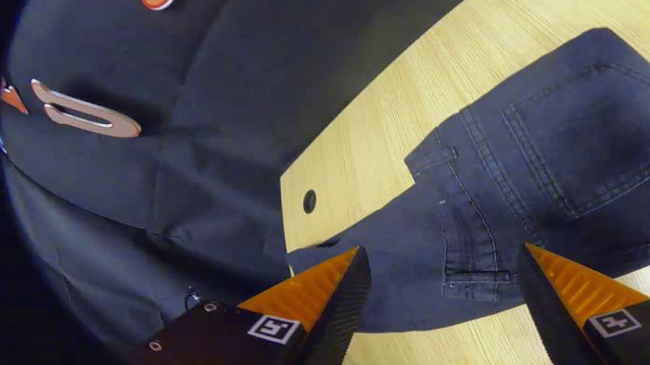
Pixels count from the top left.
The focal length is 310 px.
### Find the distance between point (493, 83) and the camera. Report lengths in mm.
Maybe 298 mm.

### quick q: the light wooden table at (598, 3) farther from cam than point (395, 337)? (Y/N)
N

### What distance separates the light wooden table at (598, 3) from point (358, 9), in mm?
Close to 332 mm.

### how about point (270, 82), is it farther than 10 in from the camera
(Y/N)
Y

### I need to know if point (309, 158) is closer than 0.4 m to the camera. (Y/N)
N

